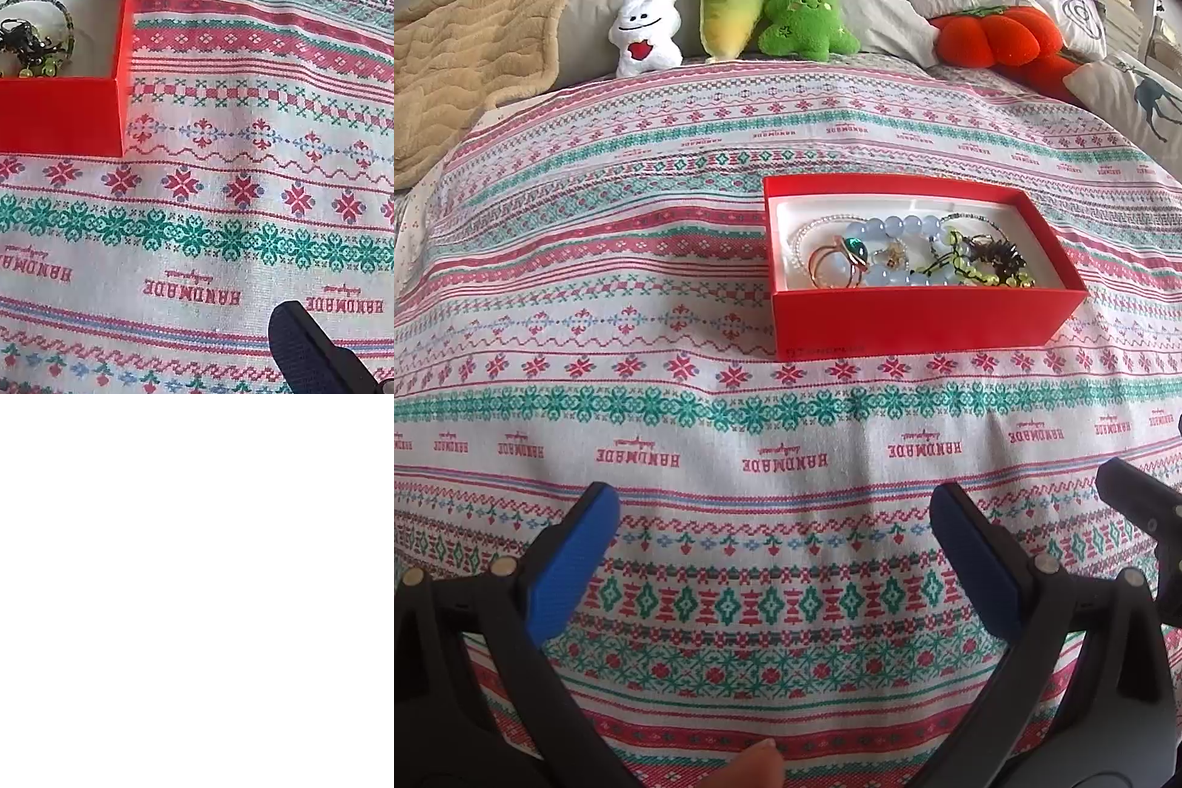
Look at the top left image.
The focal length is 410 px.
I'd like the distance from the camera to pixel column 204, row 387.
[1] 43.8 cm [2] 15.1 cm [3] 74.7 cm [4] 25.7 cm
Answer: 2
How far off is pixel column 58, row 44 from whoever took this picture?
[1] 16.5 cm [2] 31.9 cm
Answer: 1
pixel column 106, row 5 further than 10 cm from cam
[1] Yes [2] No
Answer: 1
